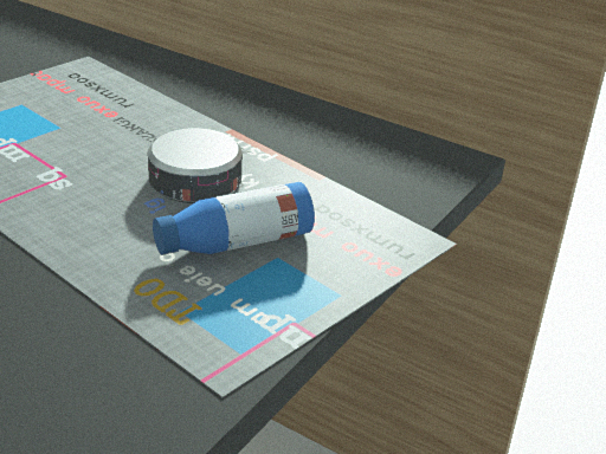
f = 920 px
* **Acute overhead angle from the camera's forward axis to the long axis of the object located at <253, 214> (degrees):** 63
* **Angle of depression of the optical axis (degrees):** 33
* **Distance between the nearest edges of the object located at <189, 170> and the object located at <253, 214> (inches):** 1.7
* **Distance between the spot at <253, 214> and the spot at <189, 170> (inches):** 3.6
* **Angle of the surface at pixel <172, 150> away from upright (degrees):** 90
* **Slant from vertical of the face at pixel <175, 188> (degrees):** 0
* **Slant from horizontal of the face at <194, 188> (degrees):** 90
